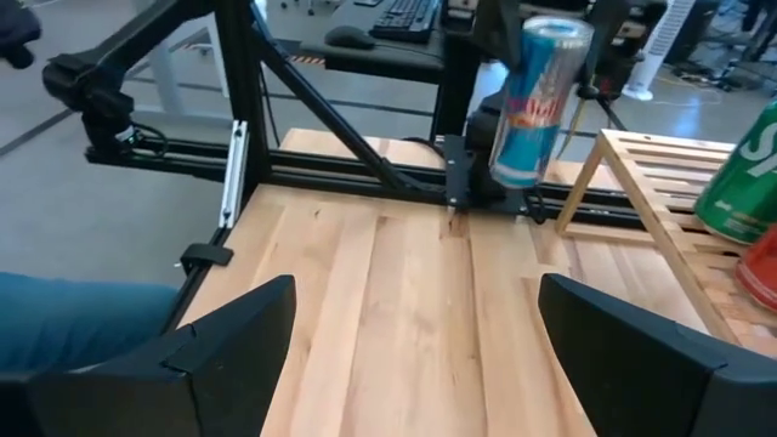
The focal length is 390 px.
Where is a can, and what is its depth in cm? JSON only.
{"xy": [554, 37], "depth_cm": 29.1}
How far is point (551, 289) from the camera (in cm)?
10.0
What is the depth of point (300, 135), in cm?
73.5
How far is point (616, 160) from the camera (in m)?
0.448
